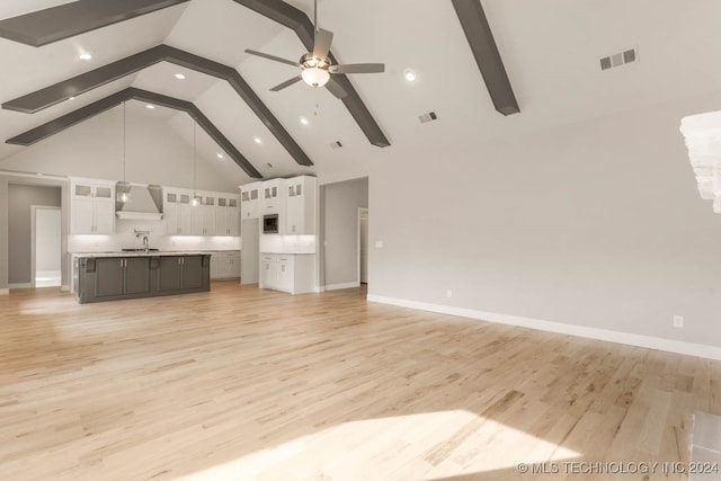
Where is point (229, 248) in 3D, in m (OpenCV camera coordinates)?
(-4.21, 0.25, 11.17)

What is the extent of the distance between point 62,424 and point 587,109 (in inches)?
244

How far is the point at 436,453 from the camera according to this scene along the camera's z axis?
2.06m

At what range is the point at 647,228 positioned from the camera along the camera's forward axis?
4.22m

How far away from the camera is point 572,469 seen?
1913mm

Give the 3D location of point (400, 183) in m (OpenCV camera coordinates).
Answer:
(0.78, -1.13, 6.82)

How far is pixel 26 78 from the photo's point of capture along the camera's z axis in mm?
4621

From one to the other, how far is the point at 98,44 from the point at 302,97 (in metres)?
3.00

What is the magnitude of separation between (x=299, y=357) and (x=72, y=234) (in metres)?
8.01

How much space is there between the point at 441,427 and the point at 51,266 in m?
14.0

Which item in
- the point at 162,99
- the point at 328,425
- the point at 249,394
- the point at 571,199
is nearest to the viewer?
the point at 328,425

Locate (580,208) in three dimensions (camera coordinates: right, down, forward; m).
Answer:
(2.98, -0.43, 4.71)

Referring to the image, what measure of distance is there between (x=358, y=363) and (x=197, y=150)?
927cm

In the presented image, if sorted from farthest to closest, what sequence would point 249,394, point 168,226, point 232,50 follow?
point 168,226, point 232,50, point 249,394

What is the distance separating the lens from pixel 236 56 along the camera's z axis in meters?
6.19

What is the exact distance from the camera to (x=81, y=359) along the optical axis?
3.62 meters

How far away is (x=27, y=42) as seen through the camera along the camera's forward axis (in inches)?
134

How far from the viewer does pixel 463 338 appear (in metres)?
4.53

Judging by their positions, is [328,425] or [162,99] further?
[162,99]

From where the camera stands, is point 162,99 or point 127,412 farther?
point 162,99

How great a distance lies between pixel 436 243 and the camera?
626 centimetres

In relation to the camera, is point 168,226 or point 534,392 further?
point 168,226

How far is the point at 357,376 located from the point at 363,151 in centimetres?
504
